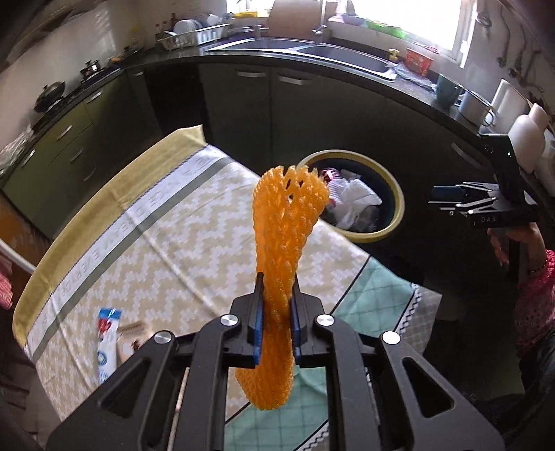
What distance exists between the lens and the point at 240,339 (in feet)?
0.23

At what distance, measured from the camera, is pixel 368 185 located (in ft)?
1.48

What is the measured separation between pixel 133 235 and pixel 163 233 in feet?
0.18

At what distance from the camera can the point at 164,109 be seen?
1086mm

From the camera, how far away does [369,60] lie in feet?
2.15

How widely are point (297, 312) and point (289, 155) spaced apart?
34.10 inches

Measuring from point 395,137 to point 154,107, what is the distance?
1455mm

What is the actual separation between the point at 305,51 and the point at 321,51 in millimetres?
136

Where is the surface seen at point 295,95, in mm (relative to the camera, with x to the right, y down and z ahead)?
(65, -447, 625)

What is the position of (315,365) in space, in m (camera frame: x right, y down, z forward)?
(0.014, 0.049, 0.063)

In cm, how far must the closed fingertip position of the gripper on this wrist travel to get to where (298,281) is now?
12.0

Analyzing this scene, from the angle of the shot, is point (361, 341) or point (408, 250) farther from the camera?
point (408, 250)

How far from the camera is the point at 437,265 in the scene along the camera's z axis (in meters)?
0.81

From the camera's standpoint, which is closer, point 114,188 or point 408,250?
point 114,188

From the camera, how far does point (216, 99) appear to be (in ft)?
2.71

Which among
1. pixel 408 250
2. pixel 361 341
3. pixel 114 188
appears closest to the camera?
pixel 361 341

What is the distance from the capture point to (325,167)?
1.477ft

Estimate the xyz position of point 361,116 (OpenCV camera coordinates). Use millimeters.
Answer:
(264, -341, 556)

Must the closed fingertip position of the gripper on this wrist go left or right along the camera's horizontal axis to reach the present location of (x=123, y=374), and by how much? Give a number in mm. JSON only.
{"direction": "left", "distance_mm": 48}

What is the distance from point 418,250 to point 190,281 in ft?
3.16

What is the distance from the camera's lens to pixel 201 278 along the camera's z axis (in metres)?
0.24

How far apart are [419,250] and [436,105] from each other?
65.5cm

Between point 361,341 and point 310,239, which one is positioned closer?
point 361,341

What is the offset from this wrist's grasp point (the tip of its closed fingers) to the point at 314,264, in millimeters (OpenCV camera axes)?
(47, 10, 125)

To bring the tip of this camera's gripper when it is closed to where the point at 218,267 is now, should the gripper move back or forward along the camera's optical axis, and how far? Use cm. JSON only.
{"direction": "forward", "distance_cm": 12.2}

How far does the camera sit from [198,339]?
63mm

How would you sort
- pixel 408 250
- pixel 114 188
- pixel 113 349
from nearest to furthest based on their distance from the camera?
pixel 113 349, pixel 114 188, pixel 408 250
